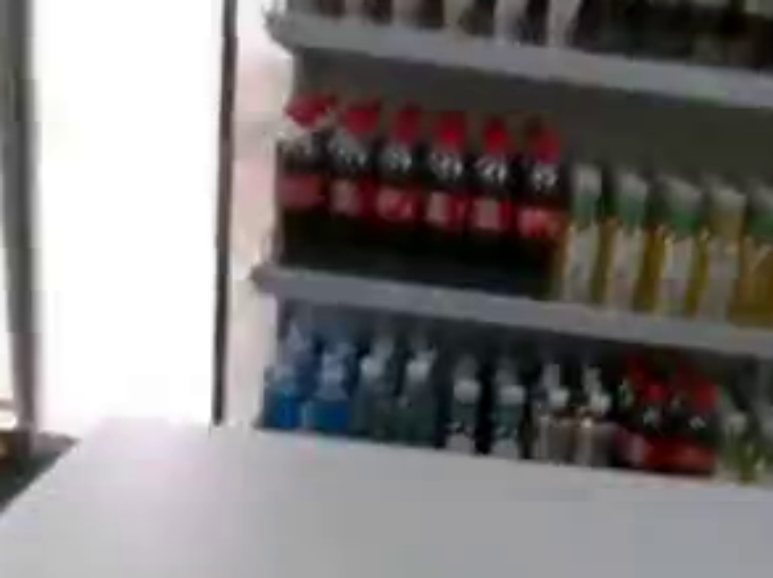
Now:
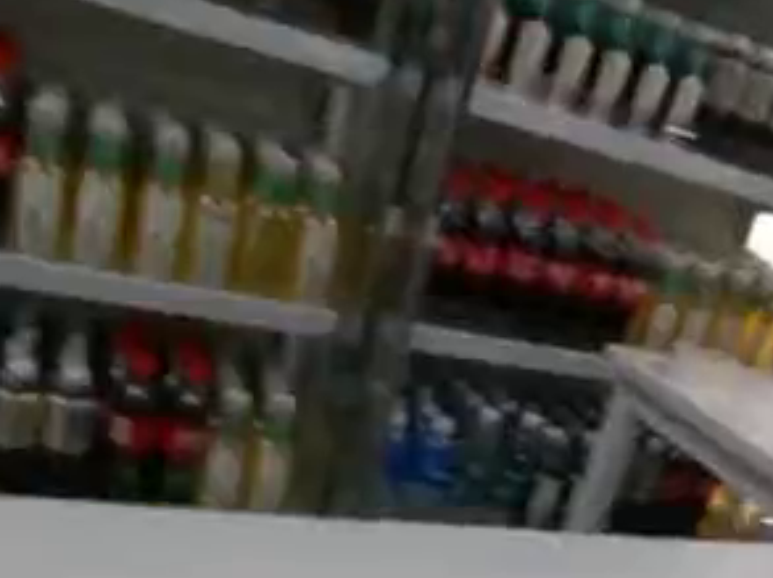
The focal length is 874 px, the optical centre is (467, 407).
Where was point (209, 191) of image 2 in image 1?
[715, 236]
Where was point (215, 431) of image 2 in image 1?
[715, 452]
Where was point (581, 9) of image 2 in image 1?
out of view
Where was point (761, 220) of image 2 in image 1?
out of view
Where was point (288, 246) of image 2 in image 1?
out of view
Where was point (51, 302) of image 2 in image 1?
[566, 342]
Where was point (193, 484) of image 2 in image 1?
hidden
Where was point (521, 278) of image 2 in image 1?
out of view
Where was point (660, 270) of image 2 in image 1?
out of view
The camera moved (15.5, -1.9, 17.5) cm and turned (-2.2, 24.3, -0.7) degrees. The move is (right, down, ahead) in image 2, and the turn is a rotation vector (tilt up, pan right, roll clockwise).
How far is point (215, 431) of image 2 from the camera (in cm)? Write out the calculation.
In image 1: (715, 452)
Lens distortion: small
Corrected for the turn = (715, 452) rotated by (2.2, -24.3, 0.7) degrees = (337, 418)
Shift in x = 337 − 215 = 122 px
Pixels from centre = 337 − 467 = -130 px
Depth = (focal length × move right − pixels from centre × move ahead) / shift = (874 × 15.5 − (-130) × 17.5) / 122 = (13547 − (-2275)) / 122 = 15822 / 122 = 129.7 cm
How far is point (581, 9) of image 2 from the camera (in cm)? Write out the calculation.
In image 1: out of view, so can't triangulate
Depth ≈ 130.6 cm
